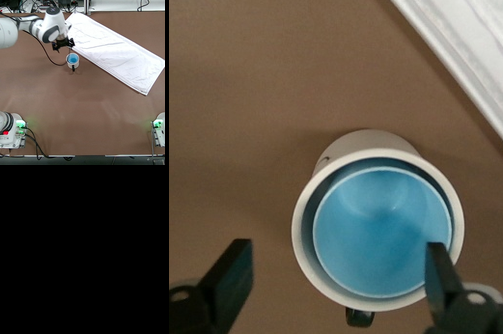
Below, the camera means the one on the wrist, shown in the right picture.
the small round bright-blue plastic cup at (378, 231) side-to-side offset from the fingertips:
Right by 2.2 cm.
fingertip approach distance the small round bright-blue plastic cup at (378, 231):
9.9 cm.
